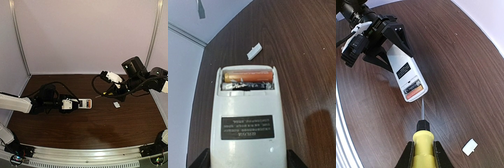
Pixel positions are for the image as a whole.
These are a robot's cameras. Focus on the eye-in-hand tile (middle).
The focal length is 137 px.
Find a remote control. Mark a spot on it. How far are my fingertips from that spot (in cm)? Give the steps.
Where the fingertips would meet: pixel (248, 156), depth ~ 9.3 cm
Remote control: pixel (248, 155), depth ~ 8.1 cm
Forward = object depth - fingertip depth = 8.1 - 9.3 = -1.2 cm
Right of the fingertips ~ -0.1 cm
Down from the fingertips ~ -0.8 cm
Total distance = sqrt(forward**2 + right**2 + down**2) = sqrt((-1.2)**2 + (-0.1)**2 + (-0.8)**2) = 1.4 cm
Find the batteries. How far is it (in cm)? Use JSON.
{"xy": [248, 76], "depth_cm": 12.0}
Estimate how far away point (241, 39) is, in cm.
45.8
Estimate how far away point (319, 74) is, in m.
0.211
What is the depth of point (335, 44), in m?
0.202
